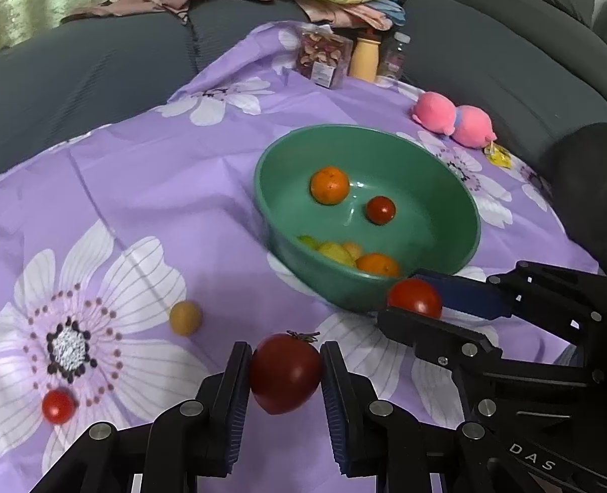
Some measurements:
I need to know which of the small red tomato at (57, 406) and the dark red tomato at (285, 373) is farther from the camera. Return JSON. -> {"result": "small red tomato"}
How far is the pink plush toy at (453, 120) from me, looking through this camera? [inches] Return JSON. -> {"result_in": 21}
As seen in the photo, which lies farther from the camera: the bowl at (280, 162) or the snack packet at (324, 54)? Return JSON. -> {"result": "snack packet"}
Find the depth of the tan fruit at (186, 319). [inches] Return JSON. -> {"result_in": 9}
Which is farther out, the surface at (530, 416) or the surface at (26, 262)? Return JSON. -> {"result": "surface at (26, 262)"}
Tell me the distance from the viewpoint to the surface at (340, 18). [inches] Return JSON. -> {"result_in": 23}
At what distance from the camera does the surface at (290, 96) appear? [inches] Return JSON. -> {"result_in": 19}
Do you think the surface at (417, 82) or the surface at (522, 88) is closer to the camera? Return JSON. -> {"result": "surface at (522, 88)"}
